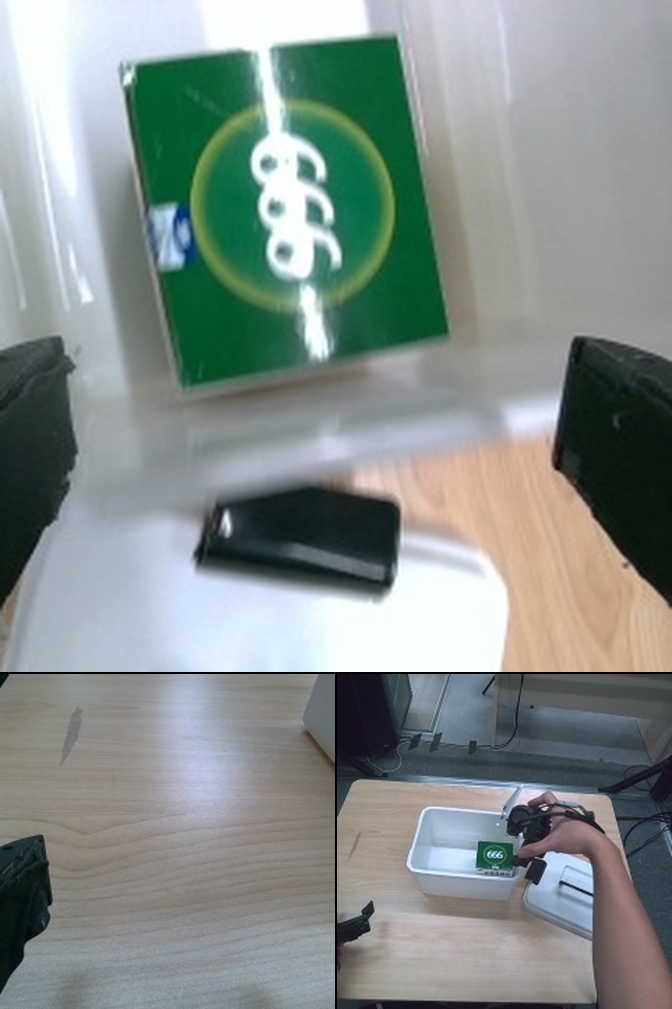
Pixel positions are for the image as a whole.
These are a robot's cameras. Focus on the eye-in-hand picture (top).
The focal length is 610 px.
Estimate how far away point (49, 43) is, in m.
0.228
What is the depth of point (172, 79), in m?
0.155
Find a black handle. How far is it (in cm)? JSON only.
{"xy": [297, 539], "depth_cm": 20.7}
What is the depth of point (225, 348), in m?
0.158
